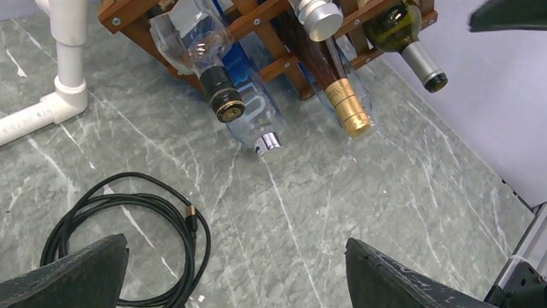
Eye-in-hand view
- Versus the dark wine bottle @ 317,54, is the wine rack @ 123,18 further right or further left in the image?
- Left.
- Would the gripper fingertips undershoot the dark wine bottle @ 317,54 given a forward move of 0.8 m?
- No.
